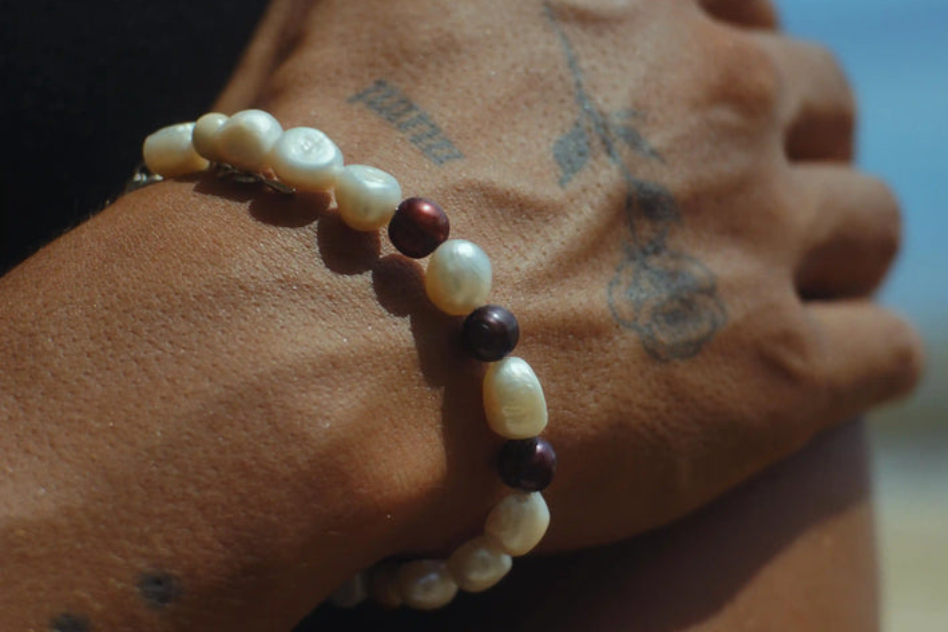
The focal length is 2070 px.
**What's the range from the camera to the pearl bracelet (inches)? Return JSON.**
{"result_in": 11.0}

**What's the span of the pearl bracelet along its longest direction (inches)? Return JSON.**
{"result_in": 2.8}

